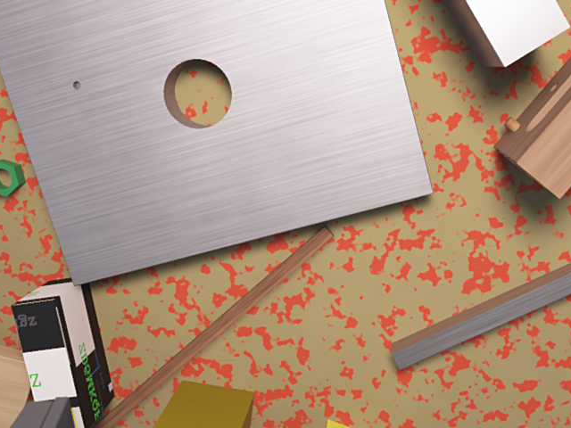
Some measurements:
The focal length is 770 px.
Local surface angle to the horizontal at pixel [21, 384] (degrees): 14°
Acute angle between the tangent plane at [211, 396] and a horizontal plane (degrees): 90°
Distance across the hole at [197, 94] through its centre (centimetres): 4cm
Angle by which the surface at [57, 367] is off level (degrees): 0°
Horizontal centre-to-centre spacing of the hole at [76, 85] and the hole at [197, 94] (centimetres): 7cm
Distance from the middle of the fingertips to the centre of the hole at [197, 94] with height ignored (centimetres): 10cm
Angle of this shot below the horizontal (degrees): 77°
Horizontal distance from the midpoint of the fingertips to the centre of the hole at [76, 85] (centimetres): 17cm
